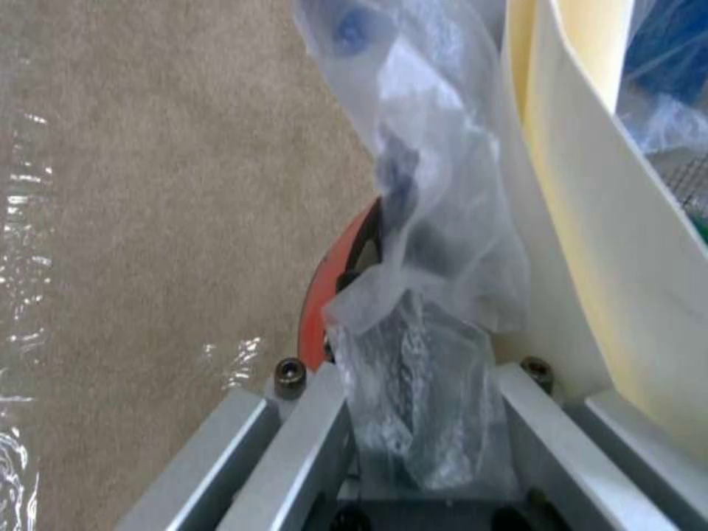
Input: i need the depth for the point at x=245, y=138
Output: 20.1in
Input: i need the depth for the point at x=59, y=257
Output: 15.0in
Input: i need the depth for the point at x=259, y=41
Output: 22.6in
